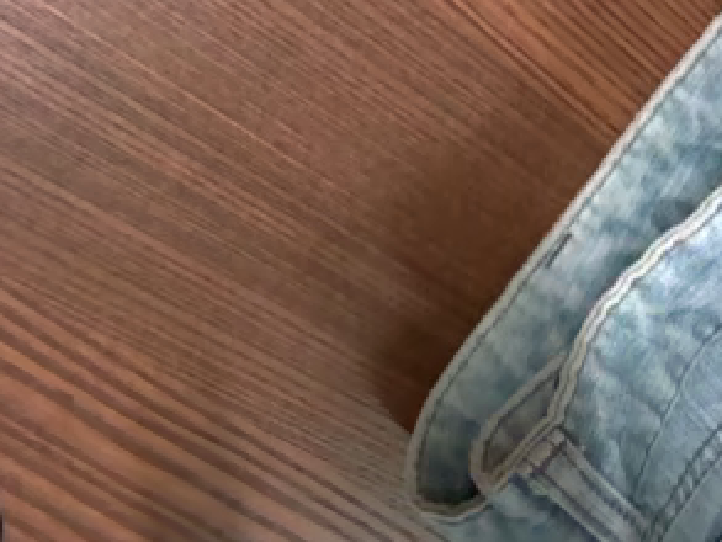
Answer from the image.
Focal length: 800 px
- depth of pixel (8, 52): 18.6cm
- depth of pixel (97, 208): 19.9cm
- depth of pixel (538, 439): 19.6cm
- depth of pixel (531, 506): 19.8cm
